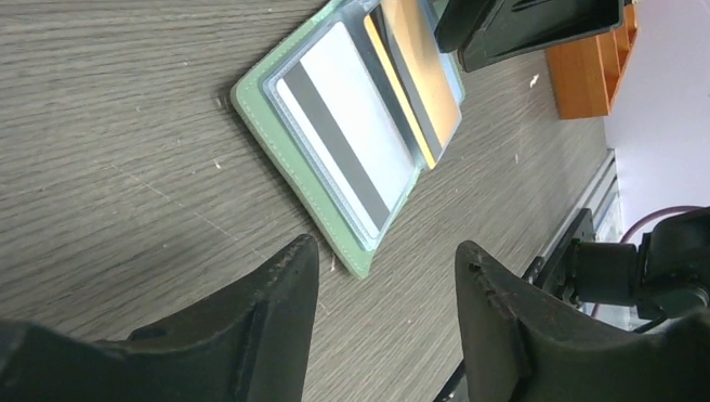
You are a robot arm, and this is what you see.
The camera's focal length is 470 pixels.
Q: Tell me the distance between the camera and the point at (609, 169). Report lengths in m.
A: 0.663
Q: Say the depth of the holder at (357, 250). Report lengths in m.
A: 0.217
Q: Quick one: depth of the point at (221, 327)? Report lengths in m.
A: 0.079
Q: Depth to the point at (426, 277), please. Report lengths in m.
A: 0.274
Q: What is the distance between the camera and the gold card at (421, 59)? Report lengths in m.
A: 0.254
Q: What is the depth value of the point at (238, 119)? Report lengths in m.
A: 0.176
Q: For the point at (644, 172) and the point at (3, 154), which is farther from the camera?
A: point at (644, 172)
